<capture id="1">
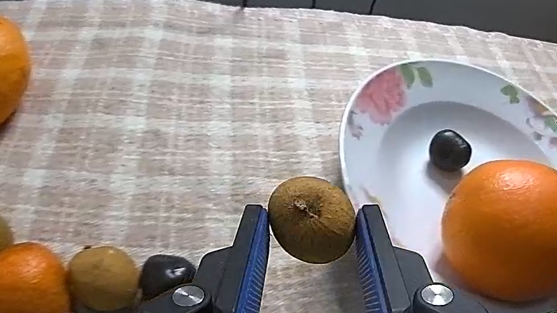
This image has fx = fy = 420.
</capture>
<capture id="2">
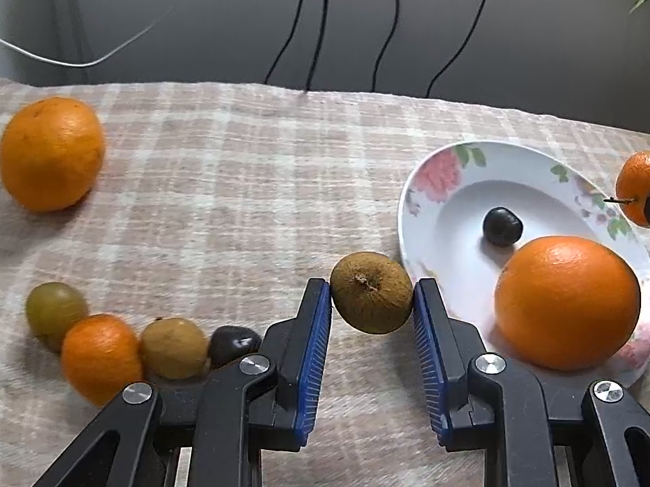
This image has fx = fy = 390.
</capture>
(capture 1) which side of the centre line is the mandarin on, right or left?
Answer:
Left
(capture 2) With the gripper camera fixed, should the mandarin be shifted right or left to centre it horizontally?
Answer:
Right
